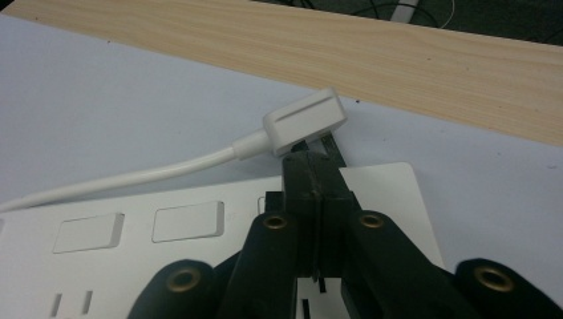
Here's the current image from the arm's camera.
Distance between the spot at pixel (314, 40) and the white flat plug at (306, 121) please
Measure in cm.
13 centimeters
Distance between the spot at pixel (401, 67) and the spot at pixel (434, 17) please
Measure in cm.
116 centimeters
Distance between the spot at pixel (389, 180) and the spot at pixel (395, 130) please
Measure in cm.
5 centimeters
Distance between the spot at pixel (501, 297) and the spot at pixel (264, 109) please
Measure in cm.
14 centimeters
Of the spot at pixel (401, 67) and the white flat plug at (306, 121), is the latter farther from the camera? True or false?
false
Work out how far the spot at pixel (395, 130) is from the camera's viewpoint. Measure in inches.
6 inches
